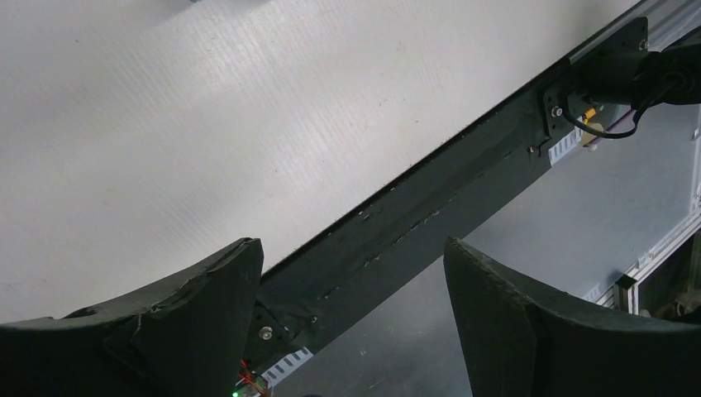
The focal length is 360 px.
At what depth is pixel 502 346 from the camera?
0.090m

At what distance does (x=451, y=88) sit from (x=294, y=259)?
0.245m

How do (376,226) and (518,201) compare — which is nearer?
(376,226)

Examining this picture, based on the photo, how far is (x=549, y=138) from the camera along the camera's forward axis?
0.477 meters

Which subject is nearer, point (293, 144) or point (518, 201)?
point (293, 144)

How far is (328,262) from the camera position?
1.280 feet

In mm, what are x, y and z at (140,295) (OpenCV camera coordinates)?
(-52, 23, 87)

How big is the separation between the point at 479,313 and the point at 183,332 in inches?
3.17

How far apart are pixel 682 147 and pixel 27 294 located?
960 millimetres

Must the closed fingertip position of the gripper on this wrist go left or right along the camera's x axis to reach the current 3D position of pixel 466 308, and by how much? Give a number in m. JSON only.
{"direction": "right", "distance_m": 0.038}

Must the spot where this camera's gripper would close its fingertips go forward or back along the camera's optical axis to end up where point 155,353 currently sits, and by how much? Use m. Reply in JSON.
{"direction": "back", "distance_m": 0.077}

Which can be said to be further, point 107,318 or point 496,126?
point 496,126

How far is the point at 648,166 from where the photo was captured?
24.73 inches

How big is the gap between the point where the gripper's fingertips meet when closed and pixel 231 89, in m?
0.203

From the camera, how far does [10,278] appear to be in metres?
0.267

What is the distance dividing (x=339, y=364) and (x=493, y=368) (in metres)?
0.398

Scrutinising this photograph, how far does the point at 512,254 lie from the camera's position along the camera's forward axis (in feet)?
1.776

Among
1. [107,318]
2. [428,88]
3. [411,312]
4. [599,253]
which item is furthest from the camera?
[599,253]

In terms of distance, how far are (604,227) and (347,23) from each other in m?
0.591

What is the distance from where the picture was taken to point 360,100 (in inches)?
13.40

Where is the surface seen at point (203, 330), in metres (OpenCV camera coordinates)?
(-0.040, 0.034, 0.094)

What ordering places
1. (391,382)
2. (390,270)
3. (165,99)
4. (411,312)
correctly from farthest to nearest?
(391,382) → (411,312) → (390,270) → (165,99)

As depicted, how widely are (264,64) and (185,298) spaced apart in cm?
25.0

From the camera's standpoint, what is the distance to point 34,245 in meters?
0.267

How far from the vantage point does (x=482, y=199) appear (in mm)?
462

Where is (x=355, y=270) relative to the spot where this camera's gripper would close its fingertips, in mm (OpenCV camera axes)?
(1, 59, 261)

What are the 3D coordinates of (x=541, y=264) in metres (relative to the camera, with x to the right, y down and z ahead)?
(0.305, 0.101, 0.586)
